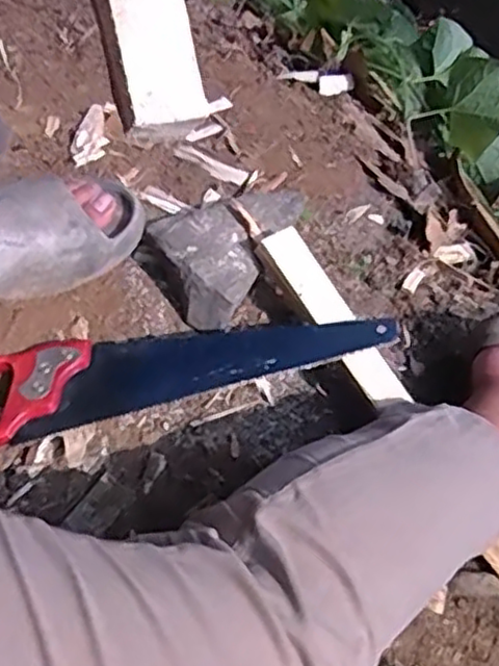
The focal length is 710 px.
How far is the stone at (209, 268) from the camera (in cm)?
73.0
